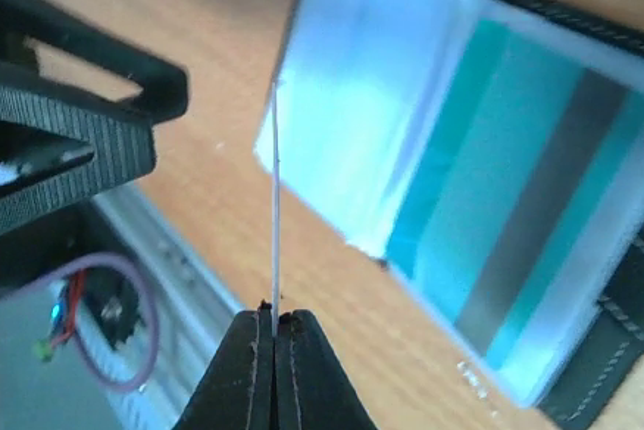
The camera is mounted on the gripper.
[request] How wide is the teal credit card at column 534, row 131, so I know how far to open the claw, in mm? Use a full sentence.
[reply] The width of the teal credit card at column 534, row 131 is 50 millimetres.
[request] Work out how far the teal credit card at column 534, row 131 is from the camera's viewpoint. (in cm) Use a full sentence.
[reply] The distance from the camera to the teal credit card at column 534, row 131 is 14.7 centimetres.
